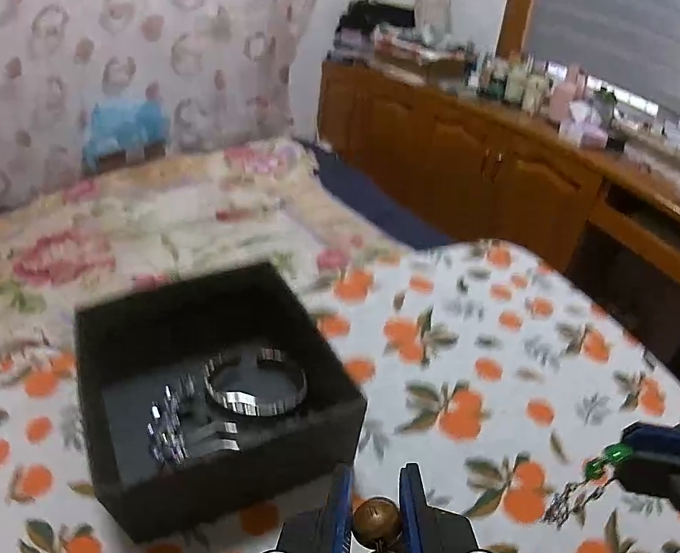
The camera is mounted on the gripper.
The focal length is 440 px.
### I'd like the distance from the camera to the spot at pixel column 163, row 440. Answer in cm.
The spot at pixel column 163, row 440 sits about 21.2cm away.

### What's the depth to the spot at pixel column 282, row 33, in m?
Estimated at 1.874m.

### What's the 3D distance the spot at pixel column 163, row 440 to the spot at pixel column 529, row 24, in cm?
Around 208.3cm, point to point.

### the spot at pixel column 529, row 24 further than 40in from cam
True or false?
true

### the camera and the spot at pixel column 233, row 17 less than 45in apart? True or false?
false

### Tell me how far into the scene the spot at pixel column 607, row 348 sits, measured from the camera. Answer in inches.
About 13.2in.

